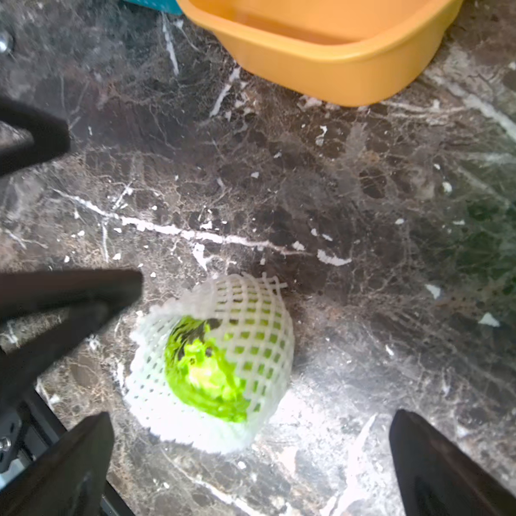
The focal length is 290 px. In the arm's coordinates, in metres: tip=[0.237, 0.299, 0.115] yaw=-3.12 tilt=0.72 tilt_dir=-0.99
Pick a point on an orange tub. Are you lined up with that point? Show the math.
Orange tub: pixel (346, 52)
Where the gripper would land if it went straight down: (312, 370)
Offset right in the image ≈ 0.033 m
Offset up in the image ≈ 0.137 m
Image right, in the arm's axes = (cos(yaw), sin(yaw)) = (cos(-3.12), sin(-3.12)) = (-1.000, -0.022)
Image up, in the arm's axes = (-sin(yaw), cos(yaw)) = (0.022, -1.000)
Move = offset right × image right + offset up × image up = 0.033 × (-1.000, -0.022) + 0.137 × (0.022, -1.000) = (-0.030, -0.138) m
New position = tip + move = (0.237, 0.299) + (-0.030, -0.138) = (0.207, 0.161) m
Length of the move = √((-0.030)² + (-0.138)²) = 0.141 m
Lined up (within 0.02 m)? 0.141 ≥ 0.02, so no
